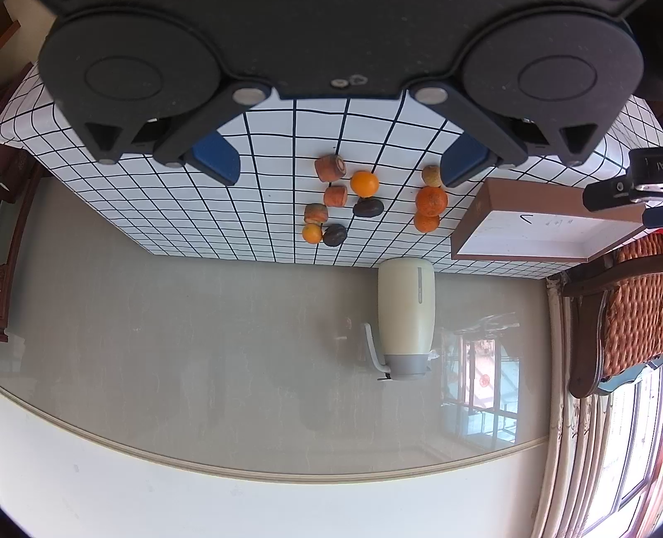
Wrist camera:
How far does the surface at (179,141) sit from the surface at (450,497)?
Looks like 103 cm.
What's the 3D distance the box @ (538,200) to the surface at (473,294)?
I'd say 55 cm.
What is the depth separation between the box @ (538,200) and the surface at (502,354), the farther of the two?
47 cm farther.
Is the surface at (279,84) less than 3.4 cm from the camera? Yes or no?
no
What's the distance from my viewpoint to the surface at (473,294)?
The camera is 84 cm from the surface at (473,294).
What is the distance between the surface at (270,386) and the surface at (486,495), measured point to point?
Roughly 78 cm.
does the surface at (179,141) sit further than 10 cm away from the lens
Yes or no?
no
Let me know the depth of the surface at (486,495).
68 cm.
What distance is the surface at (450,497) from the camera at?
Close to 67 cm.
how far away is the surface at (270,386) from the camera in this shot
70 cm or so.
